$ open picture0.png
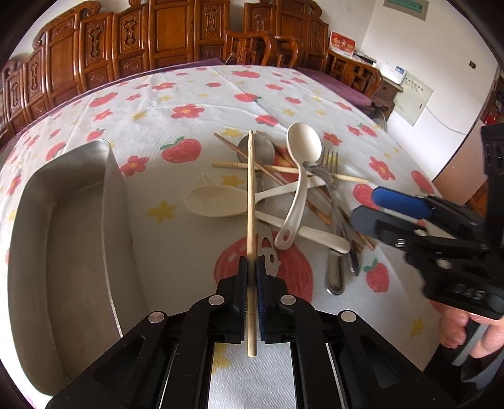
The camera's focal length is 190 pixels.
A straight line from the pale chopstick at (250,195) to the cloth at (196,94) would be twenty-nine centimetres long.
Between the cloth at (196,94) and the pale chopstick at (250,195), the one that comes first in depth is the pale chopstick.
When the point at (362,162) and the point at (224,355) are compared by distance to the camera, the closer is the point at (224,355).
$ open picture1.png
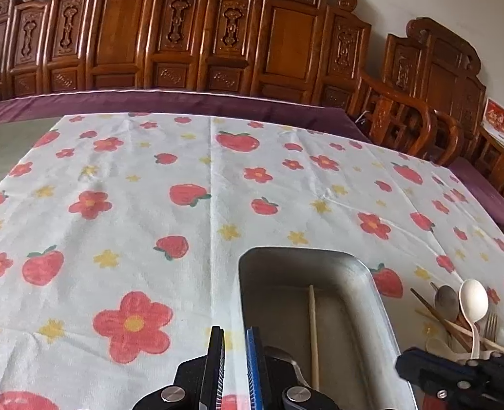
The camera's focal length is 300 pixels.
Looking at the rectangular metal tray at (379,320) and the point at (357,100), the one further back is the point at (357,100).
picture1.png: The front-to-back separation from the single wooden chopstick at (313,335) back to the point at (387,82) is ninety-eight centimetres.
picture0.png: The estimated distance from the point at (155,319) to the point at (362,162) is thirty-two centimetres.
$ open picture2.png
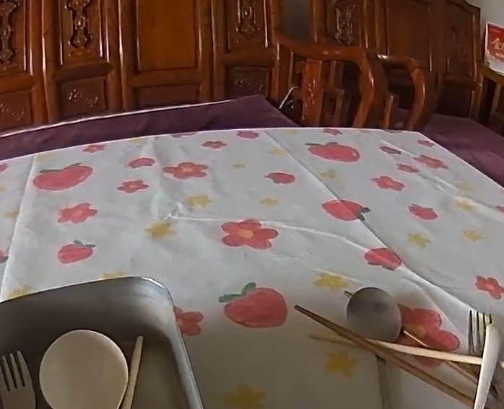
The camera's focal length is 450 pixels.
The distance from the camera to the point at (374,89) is eighty-five centimetres.
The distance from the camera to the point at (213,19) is one hundred twenty-six centimetres.
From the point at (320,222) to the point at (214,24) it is one hundred centimetres.
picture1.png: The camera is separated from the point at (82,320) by twenty-one centimetres.
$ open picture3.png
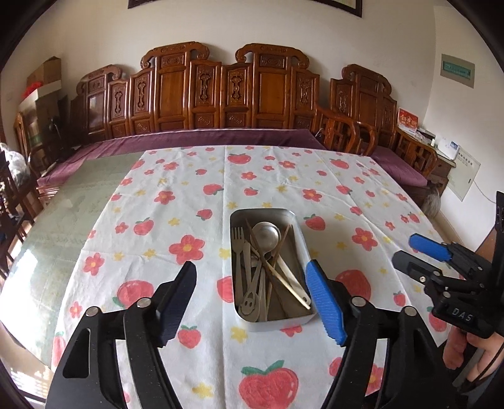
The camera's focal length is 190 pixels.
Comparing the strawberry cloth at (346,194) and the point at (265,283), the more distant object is the strawberry cloth at (346,194).
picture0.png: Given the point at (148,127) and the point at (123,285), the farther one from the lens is the point at (148,127).
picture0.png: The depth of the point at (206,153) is twenty-two centimetres.
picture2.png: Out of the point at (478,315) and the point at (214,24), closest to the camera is the point at (478,315).
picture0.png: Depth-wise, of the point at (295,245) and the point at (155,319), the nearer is the point at (155,319).
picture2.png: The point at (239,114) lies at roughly one hundred eighteen centimetres from the camera.
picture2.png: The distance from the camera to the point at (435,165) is sixty-seven centimetres.
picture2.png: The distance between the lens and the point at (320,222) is forty-six centimetres.
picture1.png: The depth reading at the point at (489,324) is thirty centimetres.
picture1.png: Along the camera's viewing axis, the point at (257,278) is twenty-six centimetres out.
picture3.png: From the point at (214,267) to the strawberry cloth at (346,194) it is forty-two centimetres.
